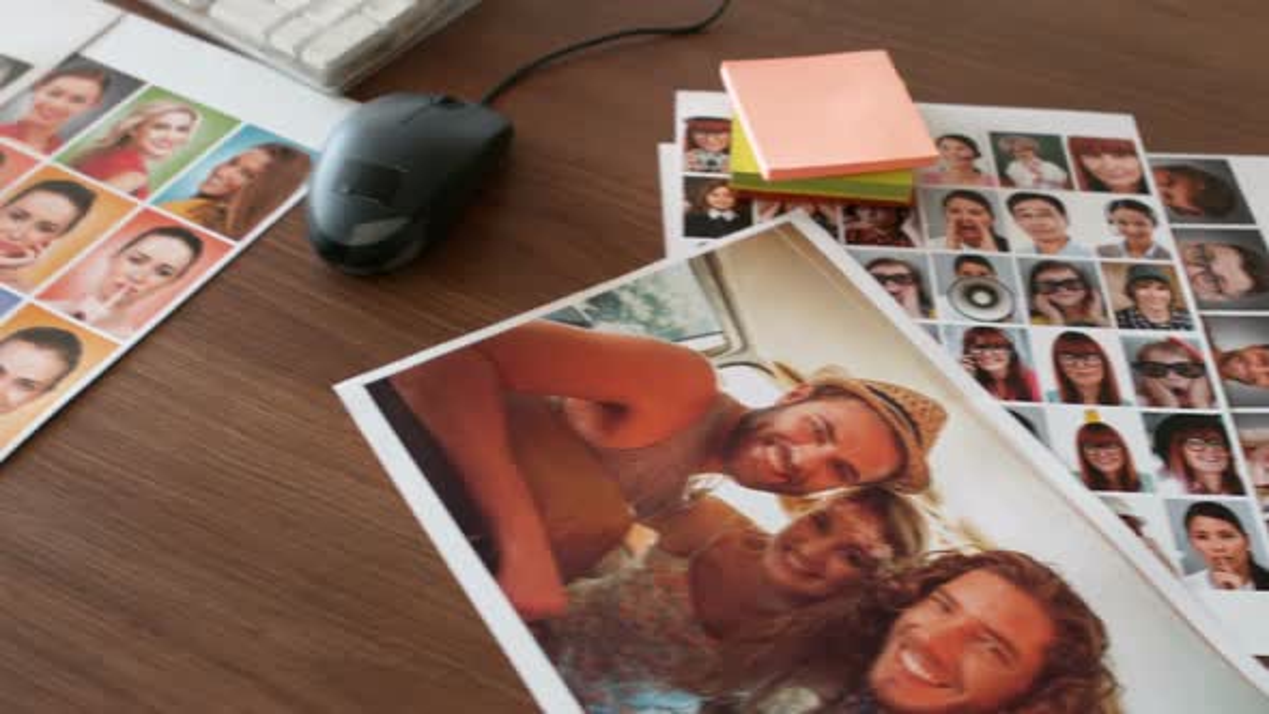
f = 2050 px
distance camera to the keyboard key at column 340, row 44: 89.2 cm
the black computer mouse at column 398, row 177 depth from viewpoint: 82.1 cm
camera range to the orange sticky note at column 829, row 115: 87.6 cm
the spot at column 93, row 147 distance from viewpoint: 85.8 cm
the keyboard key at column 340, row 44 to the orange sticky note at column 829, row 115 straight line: 21.4 cm
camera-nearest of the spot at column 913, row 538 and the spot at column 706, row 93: The spot at column 913, row 538
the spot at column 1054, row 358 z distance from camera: 81.6 cm
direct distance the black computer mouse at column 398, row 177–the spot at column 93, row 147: 13.9 cm
